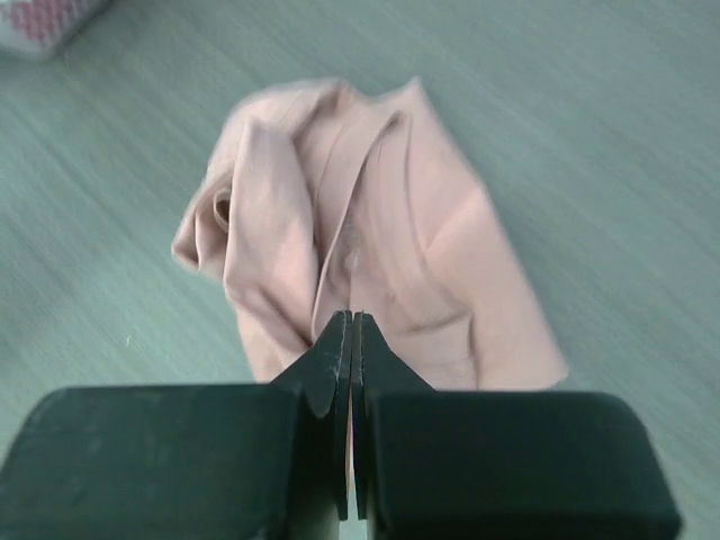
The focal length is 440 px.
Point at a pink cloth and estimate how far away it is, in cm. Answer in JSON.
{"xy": [339, 199], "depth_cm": 27.1}
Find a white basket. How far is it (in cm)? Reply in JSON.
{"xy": [36, 27], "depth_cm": 33.2}
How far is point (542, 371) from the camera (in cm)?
26.9
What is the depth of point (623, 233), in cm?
30.0
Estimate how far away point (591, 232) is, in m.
0.302
